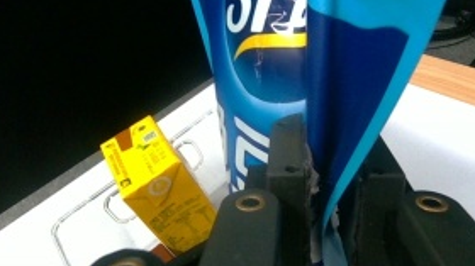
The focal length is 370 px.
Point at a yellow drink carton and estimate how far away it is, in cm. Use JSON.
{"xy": [160, 188], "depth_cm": 22.7}
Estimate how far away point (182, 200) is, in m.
0.243
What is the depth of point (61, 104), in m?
1.088
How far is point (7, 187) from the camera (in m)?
1.115
